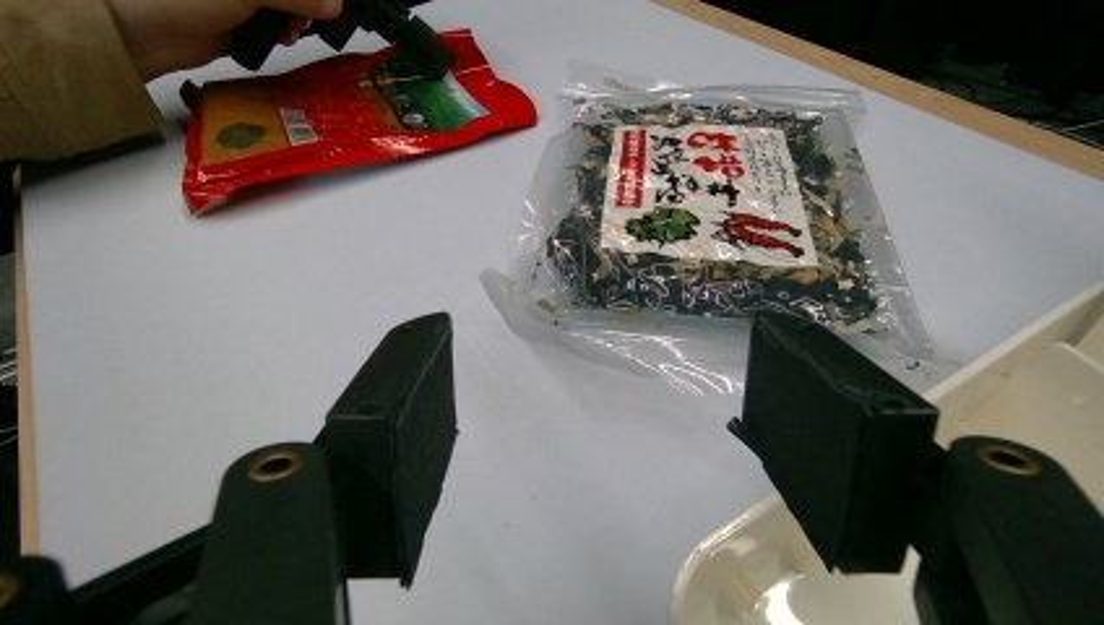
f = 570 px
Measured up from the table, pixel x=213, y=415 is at 0.0 cm.
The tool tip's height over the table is 10.4 cm.
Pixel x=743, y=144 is 1.5 cm above the table.
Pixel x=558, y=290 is 1.5 cm above the table.
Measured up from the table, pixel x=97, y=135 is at 1.9 cm.
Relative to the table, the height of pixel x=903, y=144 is 0.0 cm.
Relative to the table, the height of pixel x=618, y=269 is 1.7 cm.
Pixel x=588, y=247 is 1.9 cm above the table.
